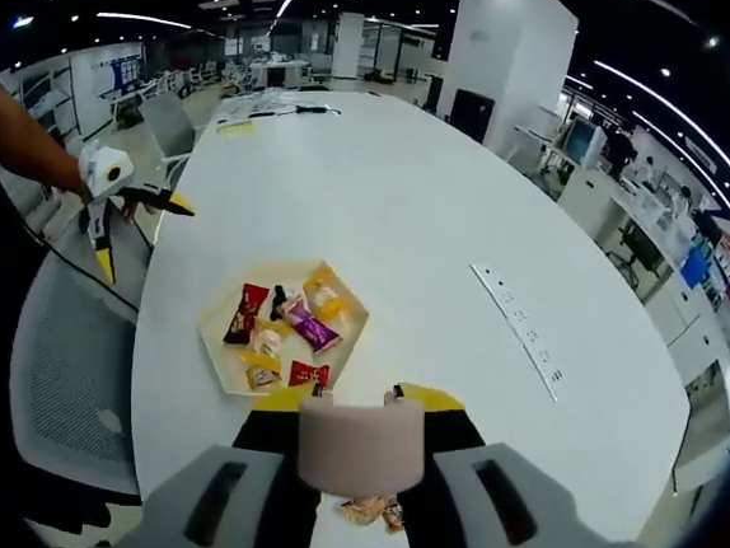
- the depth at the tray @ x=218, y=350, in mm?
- ~295 mm.
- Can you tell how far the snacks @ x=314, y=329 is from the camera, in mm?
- ~318 mm.
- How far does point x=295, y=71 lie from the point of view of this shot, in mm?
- ~4241 mm.
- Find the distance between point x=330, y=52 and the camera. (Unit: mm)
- ~4495 mm.
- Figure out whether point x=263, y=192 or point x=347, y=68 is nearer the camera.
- Point x=263, y=192.
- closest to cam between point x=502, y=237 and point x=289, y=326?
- Point x=289, y=326.
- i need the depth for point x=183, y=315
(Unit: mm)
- ~320 mm.
